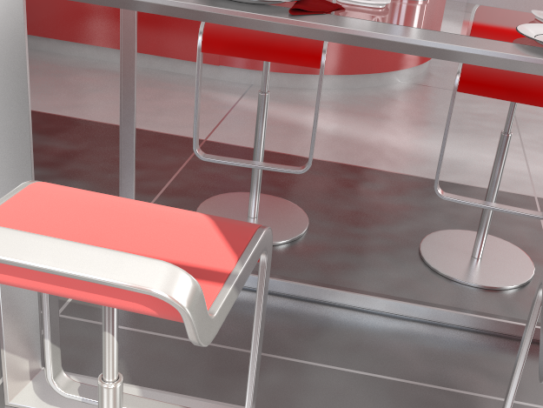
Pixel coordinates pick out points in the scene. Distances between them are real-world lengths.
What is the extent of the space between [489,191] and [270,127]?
143 cm

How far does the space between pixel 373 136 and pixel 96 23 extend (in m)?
1.71

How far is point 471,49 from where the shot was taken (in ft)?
4.28

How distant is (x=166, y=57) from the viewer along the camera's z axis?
14.5 ft

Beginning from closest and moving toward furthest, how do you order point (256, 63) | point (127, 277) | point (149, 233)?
point (127, 277) < point (149, 233) < point (256, 63)

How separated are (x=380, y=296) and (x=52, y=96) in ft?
7.18

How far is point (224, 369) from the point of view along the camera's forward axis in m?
2.05

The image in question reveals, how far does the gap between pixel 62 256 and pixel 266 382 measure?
125 cm

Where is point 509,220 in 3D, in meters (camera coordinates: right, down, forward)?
(0.97, 0.07, 3.07)

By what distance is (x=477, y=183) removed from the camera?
339 cm

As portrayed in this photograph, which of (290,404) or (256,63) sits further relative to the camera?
(256,63)

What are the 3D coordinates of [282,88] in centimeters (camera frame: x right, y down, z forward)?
(7, -65, 438)

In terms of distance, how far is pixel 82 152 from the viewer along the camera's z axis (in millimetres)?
3276

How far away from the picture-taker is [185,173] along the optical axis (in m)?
3.18

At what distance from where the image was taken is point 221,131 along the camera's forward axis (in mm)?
3659

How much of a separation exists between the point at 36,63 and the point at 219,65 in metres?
0.99

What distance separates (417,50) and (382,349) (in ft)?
3.56

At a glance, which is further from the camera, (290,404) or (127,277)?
(290,404)

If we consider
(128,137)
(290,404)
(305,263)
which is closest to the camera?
(290,404)

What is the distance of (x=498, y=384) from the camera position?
6.86ft

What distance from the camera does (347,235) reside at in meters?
2.82

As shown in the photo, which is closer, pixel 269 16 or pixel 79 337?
pixel 269 16

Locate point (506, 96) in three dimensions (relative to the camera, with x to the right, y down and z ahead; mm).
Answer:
(711, -325, 2303)
